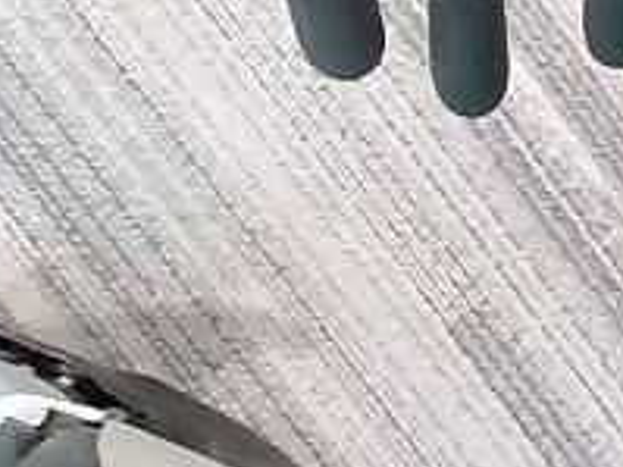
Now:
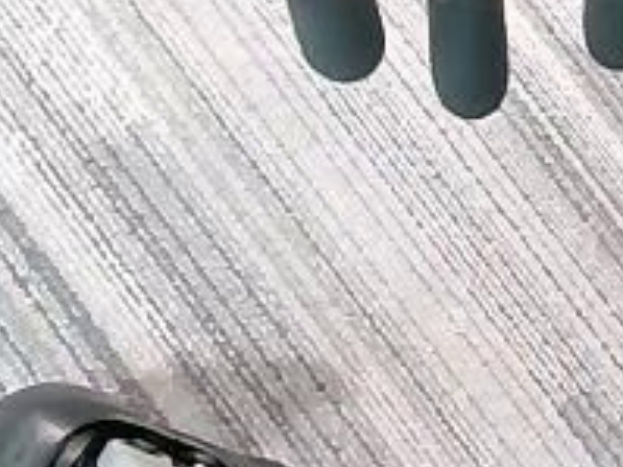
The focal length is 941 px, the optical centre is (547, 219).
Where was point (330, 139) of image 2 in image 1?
[205, 44]
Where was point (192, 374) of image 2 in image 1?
[56, 287]
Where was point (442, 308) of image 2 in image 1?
[325, 222]
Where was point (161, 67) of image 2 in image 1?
out of view
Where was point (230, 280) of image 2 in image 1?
[96, 190]
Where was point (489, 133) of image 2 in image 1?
hidden
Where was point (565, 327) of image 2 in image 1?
[451, 243]
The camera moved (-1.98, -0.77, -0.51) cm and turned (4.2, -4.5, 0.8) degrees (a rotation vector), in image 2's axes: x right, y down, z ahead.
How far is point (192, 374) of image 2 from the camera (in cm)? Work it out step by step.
Match in image 1: (56, 287)
Lens distortion: small
With the camera's turn undone = (56, 287) rotated by (-4.2, 4.5, -0.8) degrees = (144, 359)
Disparity in x = 144 - 192 = -48 px
Pixels from centre = 144 - 547 = -403 px
Depth = (focal length × move right - pixels from centre × move ahead) / disparity = (941 × (-1.98) - (-403) × (-0.51)) / (-48) = (-1863.18 - 205.53) / (-48) = -2068.71 / (-48) = 43.1 cm
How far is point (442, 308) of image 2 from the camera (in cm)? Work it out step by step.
Match in image 1: (325, 222)
Lens distortion: small
With the camera's turn undone = (325, 222) rotated by (-4.2, 4.5, -0.8) degrees = (402, 293)
Disparity in x = 402 - 442 = -40 px
Pixels from centre = 402 - 547 = -145 px
Depth = (focal length × move right - pixels from centre × move ahead) / disparity = (941 × (-1.98) - (-145) × (-0.51)) / (-40) = (-1863.18 - 73.95) / (-40) = -1937.13 / (-40) = 48.4 cm
